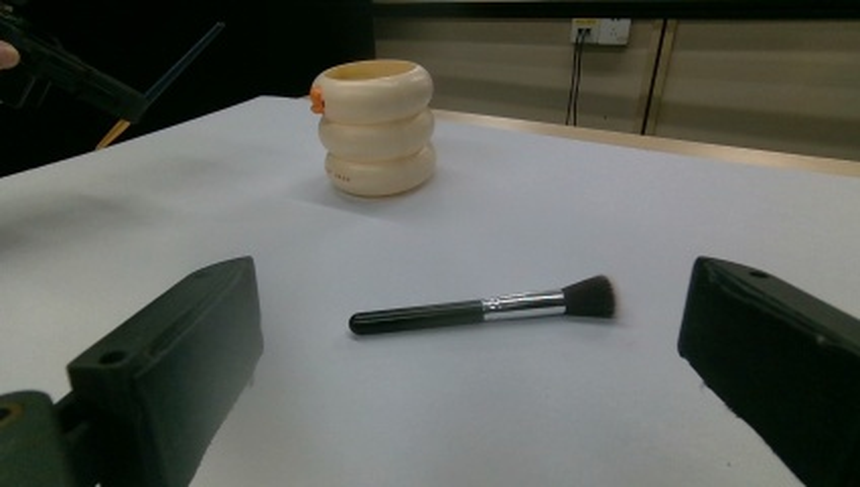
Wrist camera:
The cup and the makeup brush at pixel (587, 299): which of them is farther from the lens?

cup

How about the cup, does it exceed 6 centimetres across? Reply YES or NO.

YES.

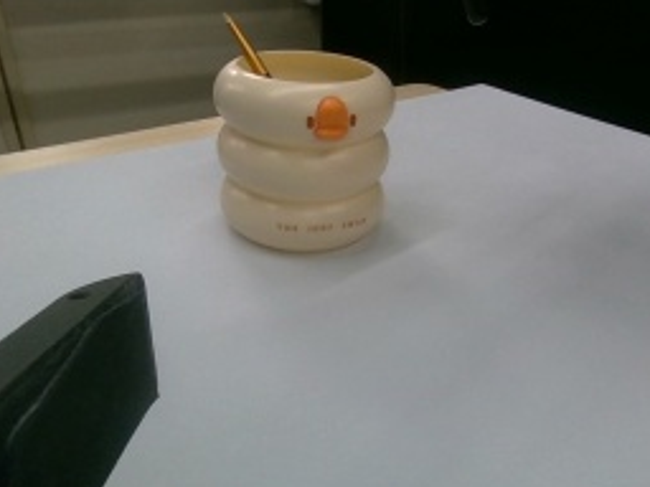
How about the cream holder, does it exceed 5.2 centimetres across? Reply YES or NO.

YES.

